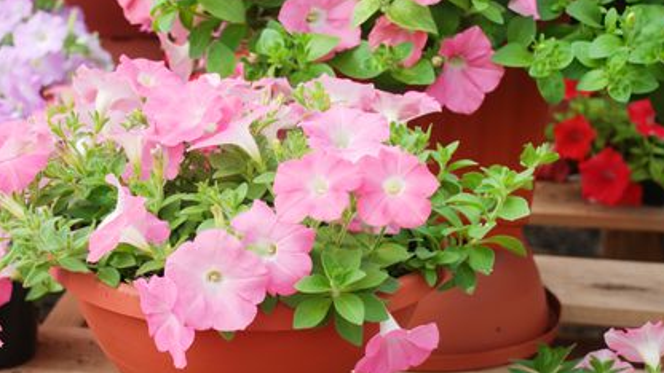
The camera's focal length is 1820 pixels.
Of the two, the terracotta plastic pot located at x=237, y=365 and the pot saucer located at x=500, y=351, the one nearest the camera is the terracotta plastic pot.
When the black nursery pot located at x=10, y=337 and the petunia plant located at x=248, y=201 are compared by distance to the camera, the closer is the petunia plant.
